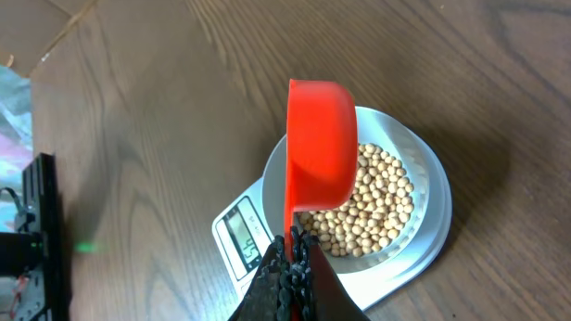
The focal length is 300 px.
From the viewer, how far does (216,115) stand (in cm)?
40.3

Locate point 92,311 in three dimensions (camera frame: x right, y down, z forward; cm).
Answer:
(-25.6, 20.0, 39.6)

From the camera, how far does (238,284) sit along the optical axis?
294 millimetres

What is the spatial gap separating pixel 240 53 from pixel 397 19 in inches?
8.17

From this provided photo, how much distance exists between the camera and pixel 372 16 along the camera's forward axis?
0.34 meters

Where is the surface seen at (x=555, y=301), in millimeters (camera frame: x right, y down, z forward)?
(181, 95, 201)

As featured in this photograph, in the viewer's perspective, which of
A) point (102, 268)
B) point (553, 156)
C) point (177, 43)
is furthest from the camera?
point (177, 43)

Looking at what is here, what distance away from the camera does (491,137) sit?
24.7cm

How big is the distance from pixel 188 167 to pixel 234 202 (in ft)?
0.36

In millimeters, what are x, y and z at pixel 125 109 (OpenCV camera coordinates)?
(-272, -88, 508)

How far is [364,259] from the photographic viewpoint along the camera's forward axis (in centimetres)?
21.5

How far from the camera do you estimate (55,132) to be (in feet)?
1.97

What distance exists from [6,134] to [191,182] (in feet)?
2.75

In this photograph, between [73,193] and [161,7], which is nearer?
[73,193]

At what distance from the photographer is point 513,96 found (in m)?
0.25

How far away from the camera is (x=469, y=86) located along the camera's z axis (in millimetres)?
267

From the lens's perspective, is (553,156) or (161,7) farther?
(161,7)

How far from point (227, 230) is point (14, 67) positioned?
815mm

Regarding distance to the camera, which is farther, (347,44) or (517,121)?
(347,44)

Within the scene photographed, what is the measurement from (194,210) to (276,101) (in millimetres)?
166

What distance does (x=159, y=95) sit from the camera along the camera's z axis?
47.6 centimetres

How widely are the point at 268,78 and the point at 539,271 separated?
0.32 m

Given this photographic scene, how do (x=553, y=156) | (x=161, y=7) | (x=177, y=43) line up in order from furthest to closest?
(x=161, y=7) > (x=177, y=43) > (x=553, y=156)
